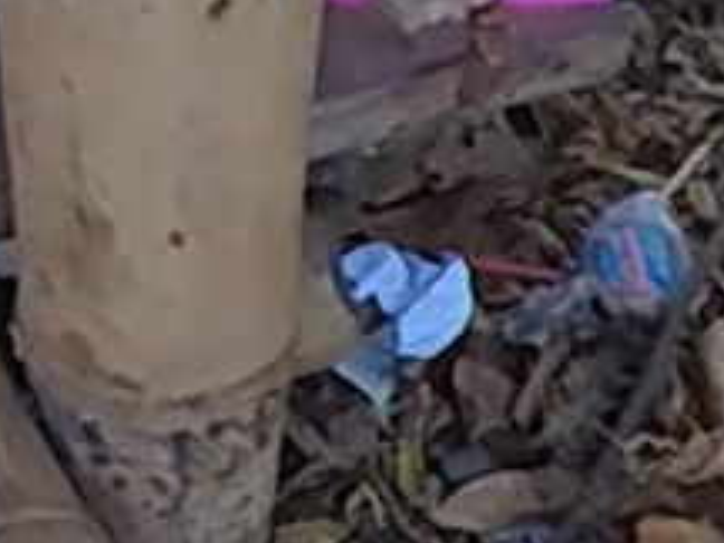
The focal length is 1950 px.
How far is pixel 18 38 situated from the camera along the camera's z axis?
485 millimetres

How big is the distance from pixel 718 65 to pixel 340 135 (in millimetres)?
895

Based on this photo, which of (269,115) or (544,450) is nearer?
(269,115)

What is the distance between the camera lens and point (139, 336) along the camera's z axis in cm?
55.8

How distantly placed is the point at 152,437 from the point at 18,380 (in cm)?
5.3

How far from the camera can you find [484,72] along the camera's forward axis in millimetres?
665

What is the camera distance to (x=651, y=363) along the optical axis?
129.1 cm

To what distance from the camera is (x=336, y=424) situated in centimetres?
125.4

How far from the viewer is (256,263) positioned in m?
0.550

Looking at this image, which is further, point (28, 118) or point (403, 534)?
point (403, 534)

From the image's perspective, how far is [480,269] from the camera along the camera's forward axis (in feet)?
4.470

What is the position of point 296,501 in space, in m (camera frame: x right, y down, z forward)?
(-0.040, 0.143, 1.213)

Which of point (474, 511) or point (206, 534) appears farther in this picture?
point (474, 511)

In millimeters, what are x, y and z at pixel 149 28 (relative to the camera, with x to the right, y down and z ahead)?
(-51, -58, 470)

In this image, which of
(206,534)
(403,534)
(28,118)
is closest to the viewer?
(28,118)

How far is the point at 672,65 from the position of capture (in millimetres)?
1490

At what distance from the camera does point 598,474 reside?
124.7 cm

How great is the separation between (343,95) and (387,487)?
62.0cm

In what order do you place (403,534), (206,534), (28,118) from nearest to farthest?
1. (28,118)
2. (206,534)
3. (403,534)

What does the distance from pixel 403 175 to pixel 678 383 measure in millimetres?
256

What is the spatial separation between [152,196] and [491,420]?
2.570 feet

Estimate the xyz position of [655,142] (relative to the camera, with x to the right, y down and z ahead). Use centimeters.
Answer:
(21.8, -9.6, 144.4)
